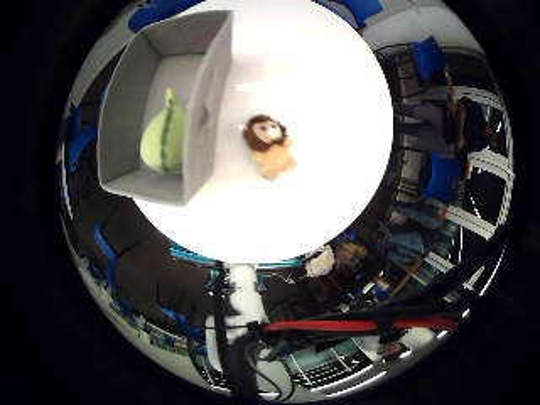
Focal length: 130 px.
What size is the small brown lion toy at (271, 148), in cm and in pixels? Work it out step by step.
Actual span ≈ 13.5 cm
Edges: (257, 115), (281, 171)
Apparent span = √((281 - 257)² + (171 - 115)²) = 61 px
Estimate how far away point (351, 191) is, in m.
0.446
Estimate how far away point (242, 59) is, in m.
0.248
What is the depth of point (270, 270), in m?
0.500
